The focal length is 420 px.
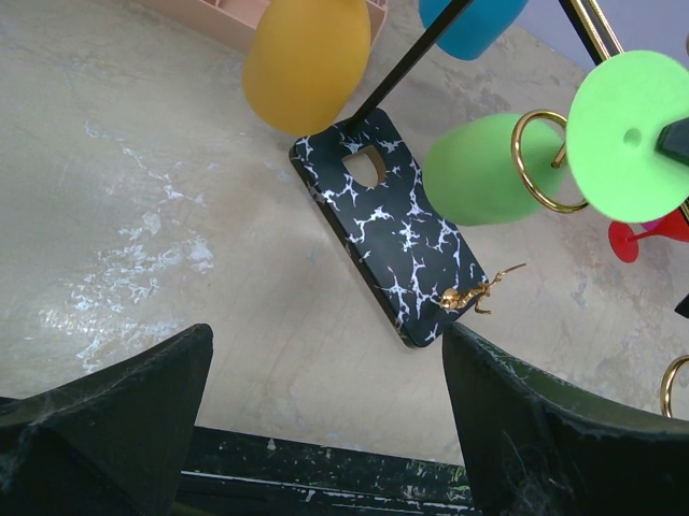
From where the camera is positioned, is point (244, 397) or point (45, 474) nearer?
point (45, 474)

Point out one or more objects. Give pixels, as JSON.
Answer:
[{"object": "bowl", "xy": [480, 170]}]

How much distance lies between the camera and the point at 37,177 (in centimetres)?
34.9

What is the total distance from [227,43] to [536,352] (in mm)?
530

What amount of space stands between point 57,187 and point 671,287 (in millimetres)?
900

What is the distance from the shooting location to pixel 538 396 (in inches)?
3.24

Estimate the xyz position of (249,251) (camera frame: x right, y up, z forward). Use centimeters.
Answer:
(-9.9, 1.1, 41.3)

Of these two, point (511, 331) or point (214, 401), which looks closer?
point (214, 401)

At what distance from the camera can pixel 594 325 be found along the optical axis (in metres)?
0.612

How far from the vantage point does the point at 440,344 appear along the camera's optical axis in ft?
1.590

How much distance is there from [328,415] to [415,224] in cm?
23.0

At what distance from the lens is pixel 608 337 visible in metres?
0.620

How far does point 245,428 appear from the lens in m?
0.374

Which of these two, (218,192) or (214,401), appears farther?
(218,192)

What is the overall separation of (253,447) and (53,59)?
0.397m

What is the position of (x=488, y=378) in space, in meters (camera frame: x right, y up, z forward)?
(0.034, -0.029, 0.102)

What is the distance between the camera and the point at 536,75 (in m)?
0.700

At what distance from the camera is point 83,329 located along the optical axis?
33.8 cm
